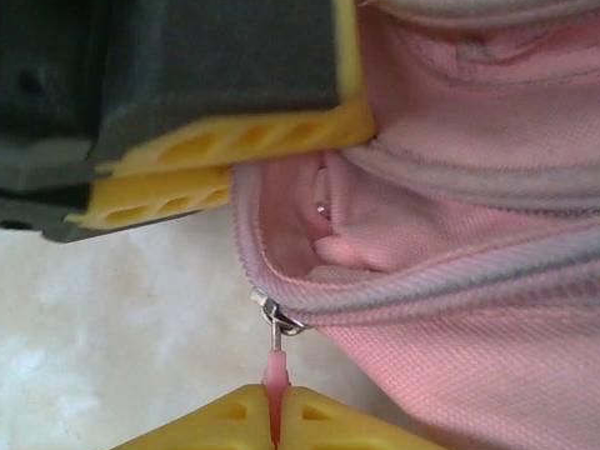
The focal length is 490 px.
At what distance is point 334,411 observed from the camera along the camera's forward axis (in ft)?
0.26

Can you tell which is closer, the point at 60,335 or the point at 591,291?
the point at 591,291

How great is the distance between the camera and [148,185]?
3.35 inches

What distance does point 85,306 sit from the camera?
0.515 feet

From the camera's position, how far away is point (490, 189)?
0.298 feet

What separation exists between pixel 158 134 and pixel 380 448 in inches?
2.08

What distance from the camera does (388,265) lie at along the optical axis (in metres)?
0.10

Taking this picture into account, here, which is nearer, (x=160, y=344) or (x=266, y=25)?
(x=266, y=25)

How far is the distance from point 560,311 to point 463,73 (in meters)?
0.05

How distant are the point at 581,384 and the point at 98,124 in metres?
0.08

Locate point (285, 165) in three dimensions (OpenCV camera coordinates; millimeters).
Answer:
(-3, -12, 103)

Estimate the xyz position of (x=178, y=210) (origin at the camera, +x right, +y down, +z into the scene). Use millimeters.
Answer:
(-26, -3, 102)

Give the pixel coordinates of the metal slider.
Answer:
[279,319]

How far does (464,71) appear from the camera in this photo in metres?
0.10

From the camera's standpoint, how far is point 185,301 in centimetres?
14.3

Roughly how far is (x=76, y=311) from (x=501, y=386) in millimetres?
131

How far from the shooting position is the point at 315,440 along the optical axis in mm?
71

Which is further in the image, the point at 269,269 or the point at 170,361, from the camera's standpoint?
the point at 170,361
